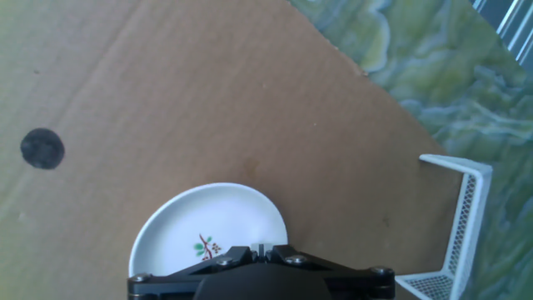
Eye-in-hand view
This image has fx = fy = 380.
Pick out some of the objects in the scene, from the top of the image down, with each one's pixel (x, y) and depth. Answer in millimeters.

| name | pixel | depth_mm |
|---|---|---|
| brown cardboard sheet | [111, 111] | 210 |
| white plate | [200, 223] | 226 |
| white plastic basket | [450, 282] | 334 |

